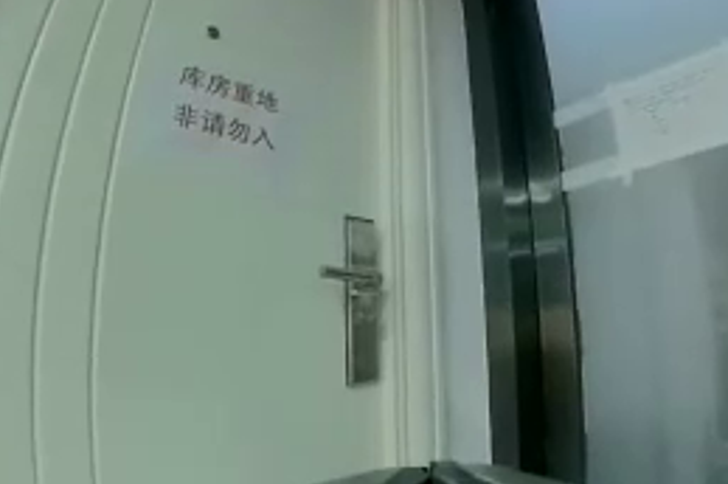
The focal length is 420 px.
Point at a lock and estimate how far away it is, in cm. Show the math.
Location: (358, 299)
Opposite edges: (346, 215), (362, 383)
Size in the image = √((362 − 346)² + (383 − 215)²) = 169 px
Real size ≈ 33.2 cm
Distance = focal length × real size / size in the image = 420 × 33.2 / 169 = 82.5 cm
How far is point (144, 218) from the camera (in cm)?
57.9
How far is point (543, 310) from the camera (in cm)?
105.1
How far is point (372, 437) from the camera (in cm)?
79.6
